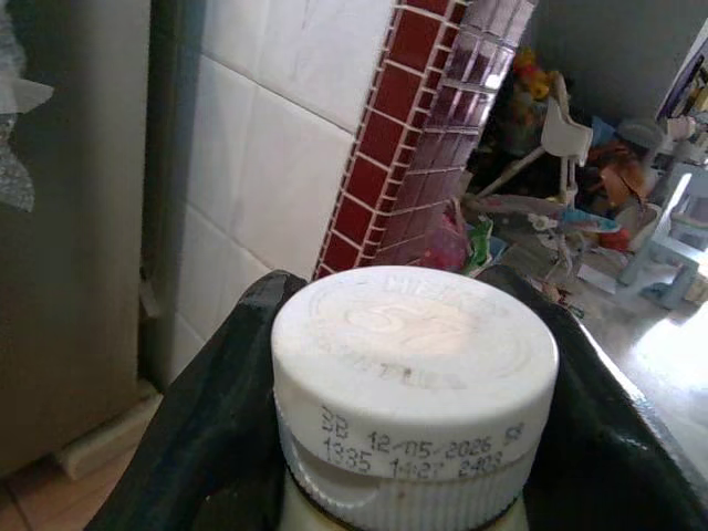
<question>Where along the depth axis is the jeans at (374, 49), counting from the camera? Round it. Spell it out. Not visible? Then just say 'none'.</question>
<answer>none</answer>
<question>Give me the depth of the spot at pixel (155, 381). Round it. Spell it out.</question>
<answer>ninety-seven centimetres</answer>
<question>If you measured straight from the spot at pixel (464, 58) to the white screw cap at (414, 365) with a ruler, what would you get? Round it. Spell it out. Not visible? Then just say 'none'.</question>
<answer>forty centimetres</answer>
